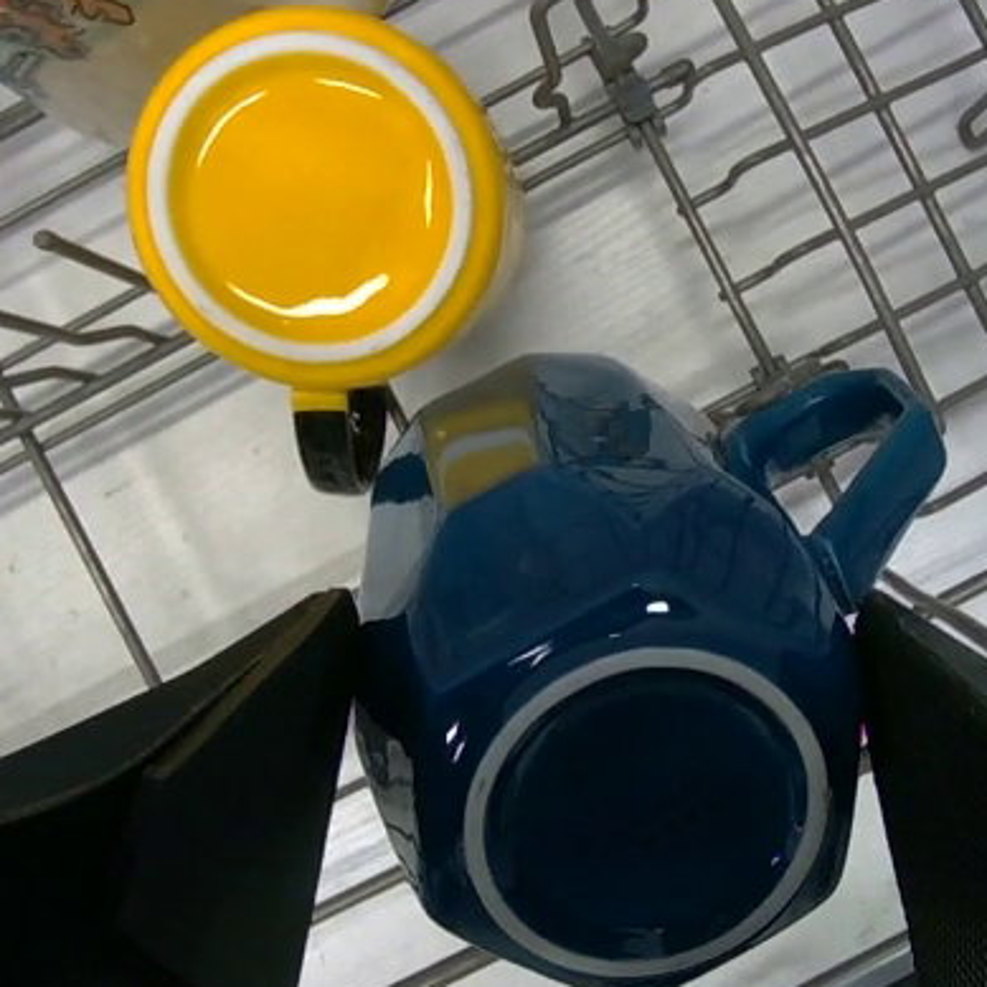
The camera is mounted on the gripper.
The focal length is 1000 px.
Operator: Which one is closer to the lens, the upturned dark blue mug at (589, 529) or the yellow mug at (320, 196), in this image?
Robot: The upturned dark blue mug.
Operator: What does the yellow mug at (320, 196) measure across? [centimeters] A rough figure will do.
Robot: 8 cm.
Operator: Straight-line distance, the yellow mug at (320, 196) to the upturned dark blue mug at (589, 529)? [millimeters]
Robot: 123 mm.
